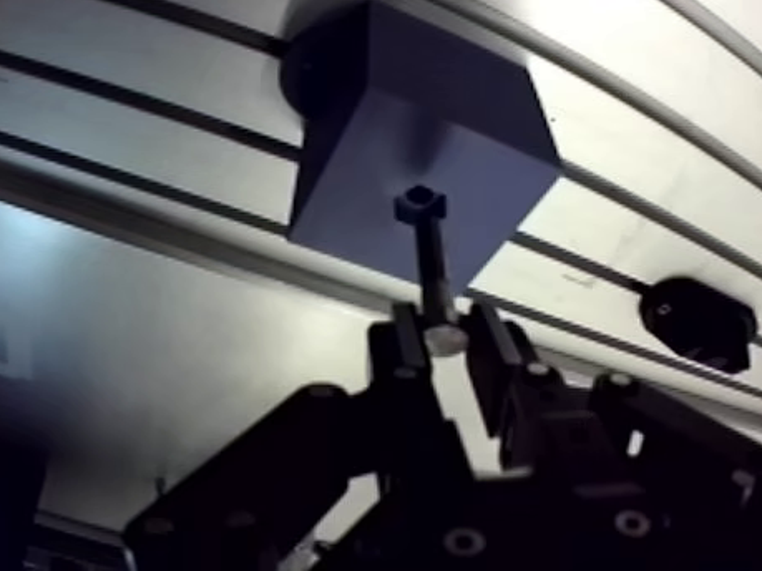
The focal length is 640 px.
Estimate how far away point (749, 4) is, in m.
0.212
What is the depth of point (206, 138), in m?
0.292
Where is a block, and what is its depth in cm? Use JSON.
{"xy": [419, 136], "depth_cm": 20.1}
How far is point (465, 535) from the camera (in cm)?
8.1
